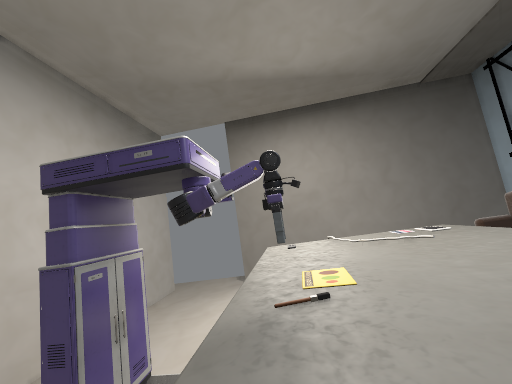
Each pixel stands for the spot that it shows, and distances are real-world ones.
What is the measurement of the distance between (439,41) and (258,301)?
3.955 m

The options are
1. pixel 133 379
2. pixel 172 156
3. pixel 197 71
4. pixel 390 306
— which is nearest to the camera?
pixel 390 306

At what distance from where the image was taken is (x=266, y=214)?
13.086 ft

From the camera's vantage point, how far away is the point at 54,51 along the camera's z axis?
2.240 m

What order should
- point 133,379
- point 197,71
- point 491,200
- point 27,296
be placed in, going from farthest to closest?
point 491,200
point 197,71
point 27,296
point 133,379

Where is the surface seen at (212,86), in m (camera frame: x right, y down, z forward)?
(-0.614, -1.488, 3.158)

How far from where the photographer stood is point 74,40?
2.153 metres

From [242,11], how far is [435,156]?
3647 millimetres

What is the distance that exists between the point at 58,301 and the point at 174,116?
339.1cm

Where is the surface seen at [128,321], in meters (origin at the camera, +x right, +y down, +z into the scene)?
(-0.709, 0.720, 1.245)

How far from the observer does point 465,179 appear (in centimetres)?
359.4

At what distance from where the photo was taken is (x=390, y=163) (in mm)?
3784

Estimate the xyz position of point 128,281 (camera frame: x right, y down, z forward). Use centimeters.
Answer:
(-73.6, 51.6, 129.2)

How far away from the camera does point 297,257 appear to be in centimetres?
153.5

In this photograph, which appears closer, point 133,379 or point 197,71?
point 133,379

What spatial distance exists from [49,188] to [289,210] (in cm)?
330.0

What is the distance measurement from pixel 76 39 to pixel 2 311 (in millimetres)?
2423

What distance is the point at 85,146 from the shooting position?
269.2 centimetres

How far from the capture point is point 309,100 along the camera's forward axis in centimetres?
394.3

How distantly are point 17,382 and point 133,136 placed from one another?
9.989 feet

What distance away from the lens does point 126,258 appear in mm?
1307

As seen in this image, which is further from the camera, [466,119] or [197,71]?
[466,119]

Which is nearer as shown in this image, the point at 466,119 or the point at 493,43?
the point at 493,43
